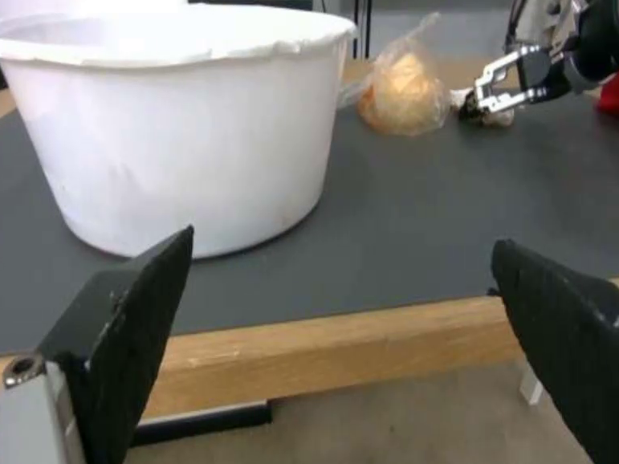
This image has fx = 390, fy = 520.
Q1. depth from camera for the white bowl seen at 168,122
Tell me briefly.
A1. 18.2cm, roughly.

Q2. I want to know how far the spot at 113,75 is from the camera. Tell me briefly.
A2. Approximately 17.0cm.

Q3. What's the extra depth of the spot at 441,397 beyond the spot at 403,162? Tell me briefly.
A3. Roughly 86.0cm.

